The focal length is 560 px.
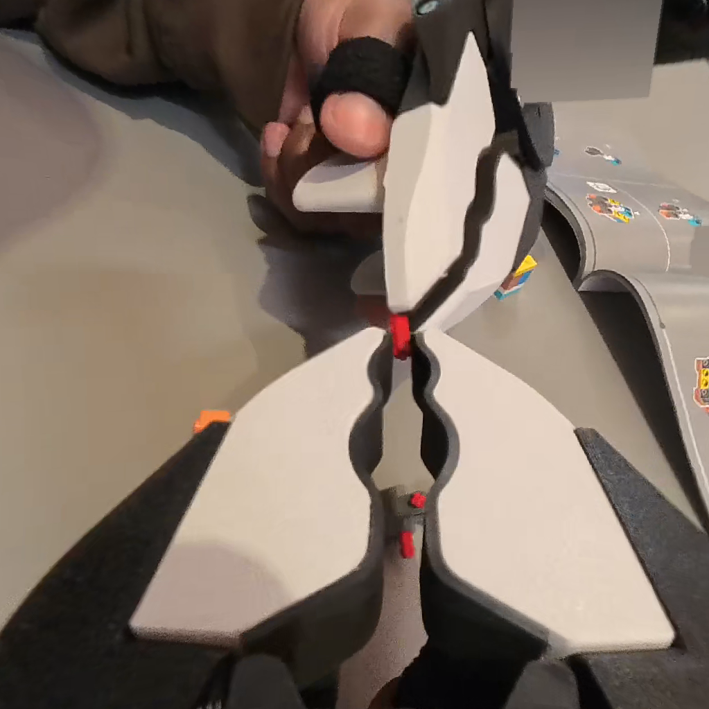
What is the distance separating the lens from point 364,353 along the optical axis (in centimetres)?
11.5

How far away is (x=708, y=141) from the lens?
18.24 inches

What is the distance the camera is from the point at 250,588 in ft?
0.23

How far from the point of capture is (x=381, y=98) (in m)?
0.16

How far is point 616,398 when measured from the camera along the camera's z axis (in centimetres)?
25.5

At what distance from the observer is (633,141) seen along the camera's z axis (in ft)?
1.39

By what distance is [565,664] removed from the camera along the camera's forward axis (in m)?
0.06

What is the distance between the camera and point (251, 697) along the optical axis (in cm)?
5.8

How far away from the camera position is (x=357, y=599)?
7.0cm
